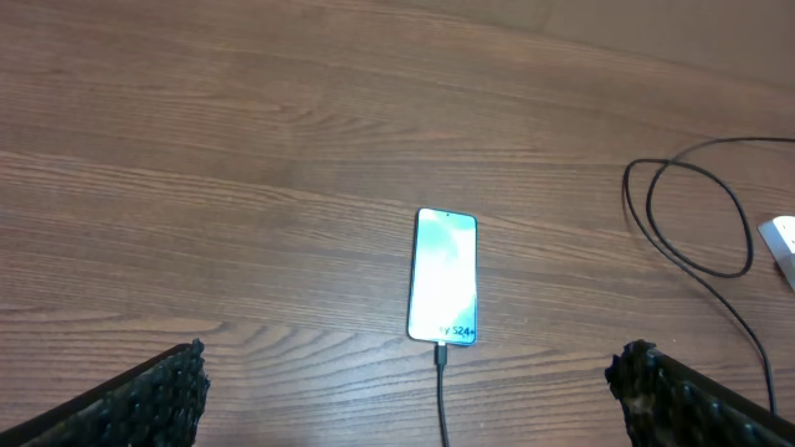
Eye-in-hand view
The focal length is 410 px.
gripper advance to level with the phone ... 29.5 centimeters
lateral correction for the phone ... right
